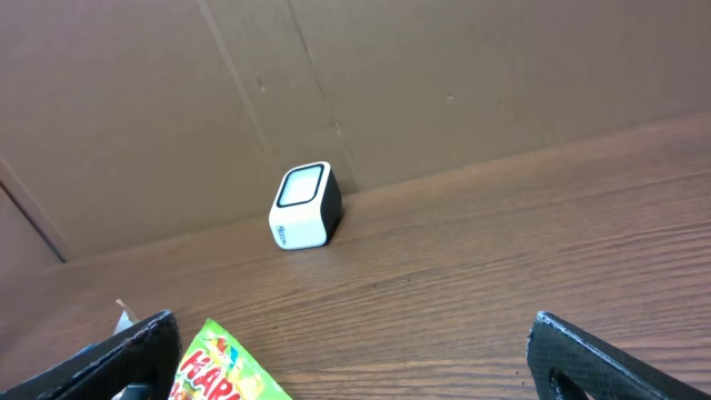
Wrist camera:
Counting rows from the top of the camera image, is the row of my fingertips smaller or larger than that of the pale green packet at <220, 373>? Smaller.
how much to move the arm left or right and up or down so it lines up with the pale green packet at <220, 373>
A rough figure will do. 0.12 m left; 0.20 m down.
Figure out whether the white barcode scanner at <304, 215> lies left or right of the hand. Left.
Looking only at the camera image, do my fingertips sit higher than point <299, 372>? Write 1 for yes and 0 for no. 1.
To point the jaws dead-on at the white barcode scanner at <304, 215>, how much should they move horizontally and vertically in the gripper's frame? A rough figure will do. 0.07 m left; 0.16 m down.
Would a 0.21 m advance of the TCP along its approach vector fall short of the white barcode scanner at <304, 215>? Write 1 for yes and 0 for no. 1
